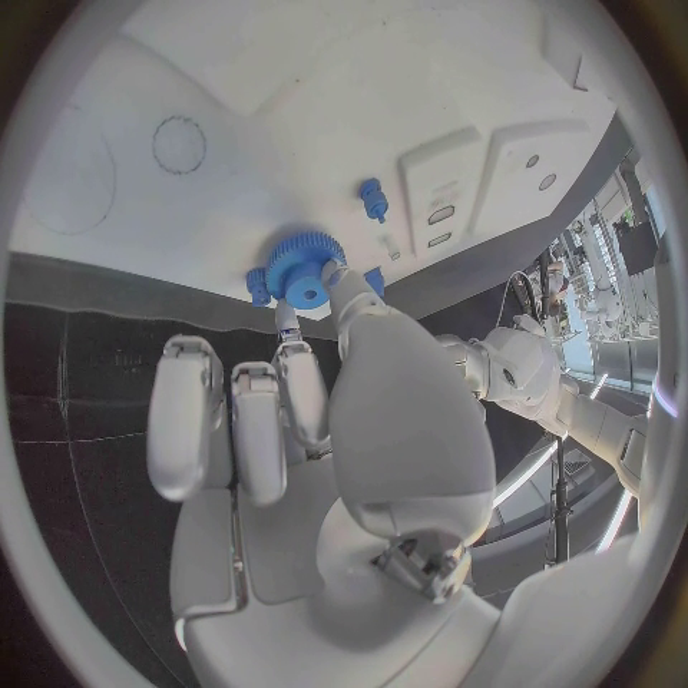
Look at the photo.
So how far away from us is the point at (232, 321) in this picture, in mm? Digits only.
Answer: 219
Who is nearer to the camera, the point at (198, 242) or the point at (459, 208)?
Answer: point at (198, 242)
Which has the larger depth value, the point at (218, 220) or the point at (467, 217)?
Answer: point at (467, 217)
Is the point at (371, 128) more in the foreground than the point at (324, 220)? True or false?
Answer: true
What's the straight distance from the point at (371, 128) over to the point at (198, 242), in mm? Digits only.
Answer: 111
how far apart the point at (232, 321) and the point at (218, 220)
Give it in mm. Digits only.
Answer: 149
